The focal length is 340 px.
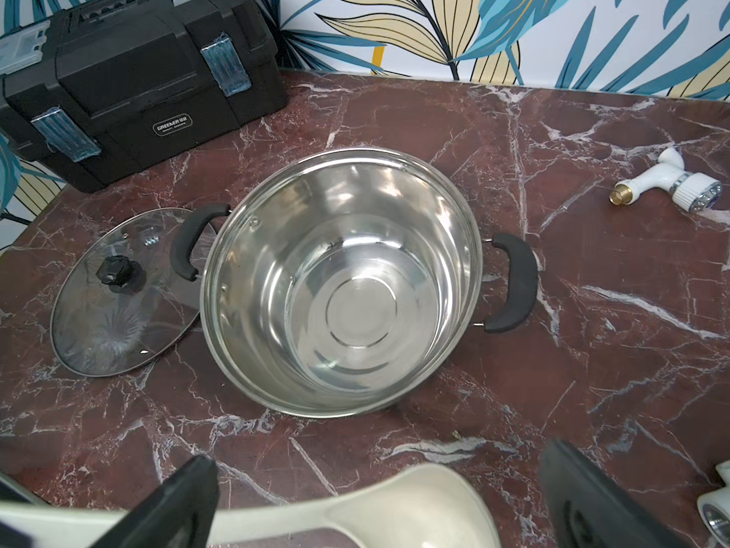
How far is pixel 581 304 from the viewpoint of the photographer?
0.37 meters

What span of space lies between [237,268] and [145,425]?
20.6 cm

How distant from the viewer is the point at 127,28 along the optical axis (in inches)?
19.04

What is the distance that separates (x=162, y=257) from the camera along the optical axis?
51.2 centimetres

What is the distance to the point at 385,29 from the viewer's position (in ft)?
1.92

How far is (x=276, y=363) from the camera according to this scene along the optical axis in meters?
0.36

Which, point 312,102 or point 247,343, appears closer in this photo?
point 247,343

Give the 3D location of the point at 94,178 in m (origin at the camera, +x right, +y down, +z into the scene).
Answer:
(-0.456, -0.152, 0.590)

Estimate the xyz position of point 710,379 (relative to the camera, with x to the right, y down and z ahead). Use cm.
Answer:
(32.8, 9.3, 31.4)

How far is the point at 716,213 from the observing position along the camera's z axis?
38.4 centimetres

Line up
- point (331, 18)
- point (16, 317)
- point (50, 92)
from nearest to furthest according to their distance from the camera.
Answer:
point (50, 92) < point (16, 317) < point (331, 18)

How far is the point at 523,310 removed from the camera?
0.26m

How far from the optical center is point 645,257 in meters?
0.38

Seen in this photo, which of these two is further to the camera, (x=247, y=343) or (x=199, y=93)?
(x=199, y=93)

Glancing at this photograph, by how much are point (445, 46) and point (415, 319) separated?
1.488 feet

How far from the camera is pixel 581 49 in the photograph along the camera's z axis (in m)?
0.50

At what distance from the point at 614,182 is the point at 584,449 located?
31.1cm

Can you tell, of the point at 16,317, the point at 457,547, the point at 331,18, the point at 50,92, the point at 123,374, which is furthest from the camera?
the point at 331,18

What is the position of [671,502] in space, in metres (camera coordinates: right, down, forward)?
(0.258, 0.178, 0.282)

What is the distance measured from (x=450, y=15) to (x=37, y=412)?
0.77 m

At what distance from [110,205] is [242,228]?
0.38 metres

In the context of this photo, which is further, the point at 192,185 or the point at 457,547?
the point at 192,185

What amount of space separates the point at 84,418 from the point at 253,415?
21.3 cm
